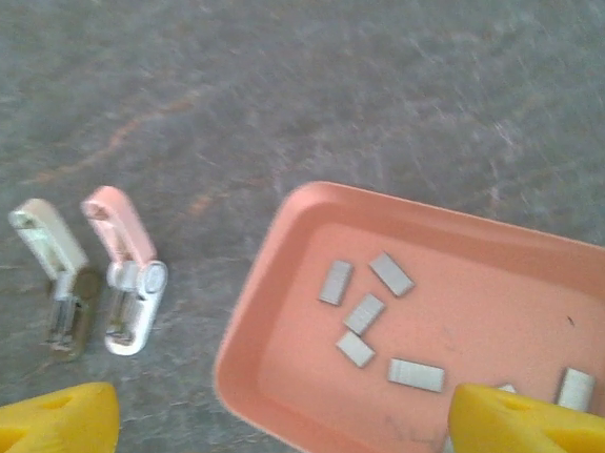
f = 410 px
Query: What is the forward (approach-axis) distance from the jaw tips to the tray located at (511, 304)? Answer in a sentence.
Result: The along-axis distance from the fingertips to the tray located at (511, 304) works out to 11.4 cm.
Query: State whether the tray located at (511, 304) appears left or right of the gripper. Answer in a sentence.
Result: To reach the tray located at (511, 304), the hand has to go right.
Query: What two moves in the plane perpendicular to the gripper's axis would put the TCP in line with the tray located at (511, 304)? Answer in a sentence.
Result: To center the tray located at (511, 304) on the tool axis, the gripper moves 12.1 cm right and 4.9 cm down.
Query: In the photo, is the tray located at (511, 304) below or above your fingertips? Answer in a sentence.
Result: The tray located at (511, 304) appears above the fingertips in the photo.
